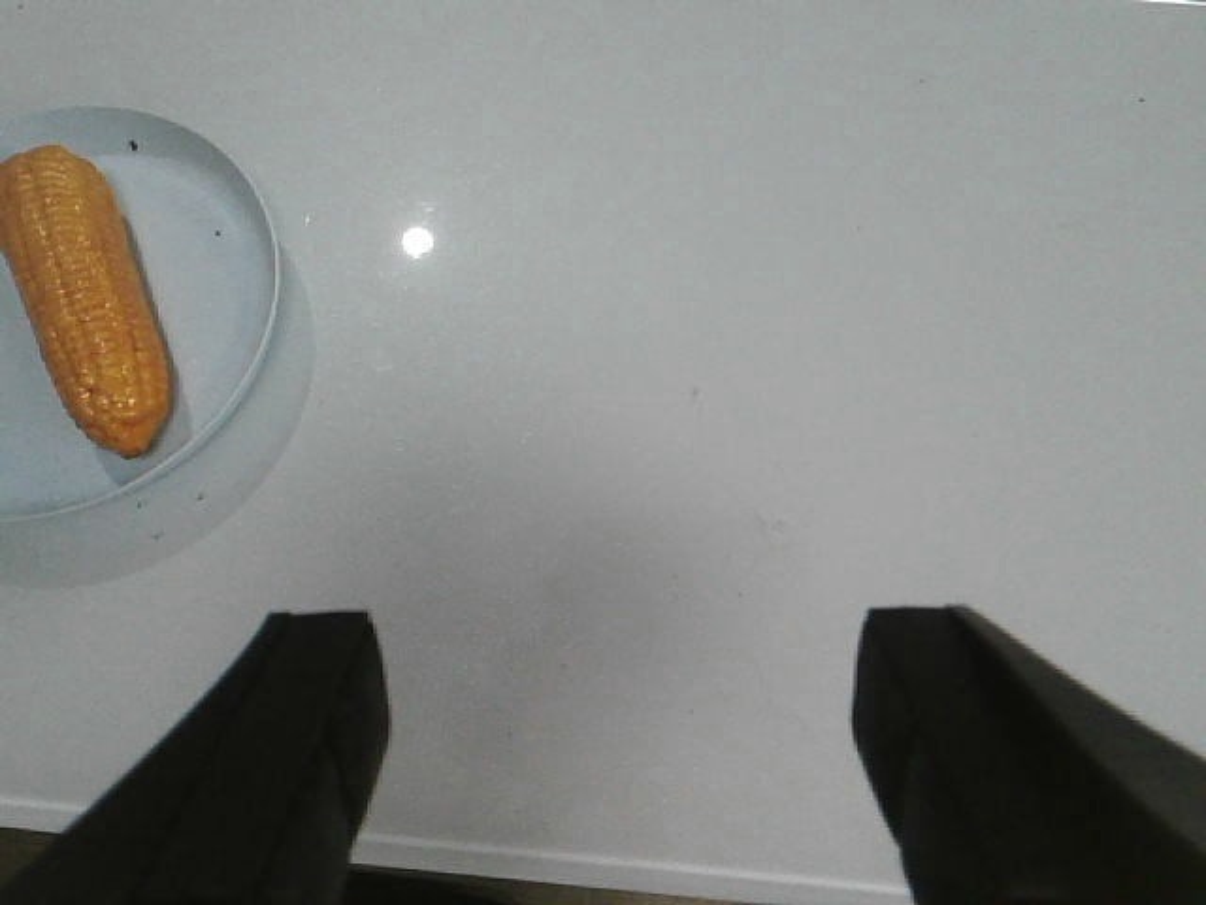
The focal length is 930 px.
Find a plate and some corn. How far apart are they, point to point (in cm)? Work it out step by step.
Plate: pixel (198, 221), depth ≈ 40.7 cm
Corn: pixel (65, 240), depth ≈ 35.6 cm
Offset in the image plane ≈ 3.4 cm
Depth offset = 40.7 - 35.6 = 5.1 cm
Straight-line distance = sqrt(offset in the image plane^2 + depth offset^2) = sqrt(3.4^2 + 5.1^2) = 6.1 cm
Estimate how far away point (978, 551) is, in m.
0.36
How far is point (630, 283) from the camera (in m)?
0.40
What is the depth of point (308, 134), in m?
0.42
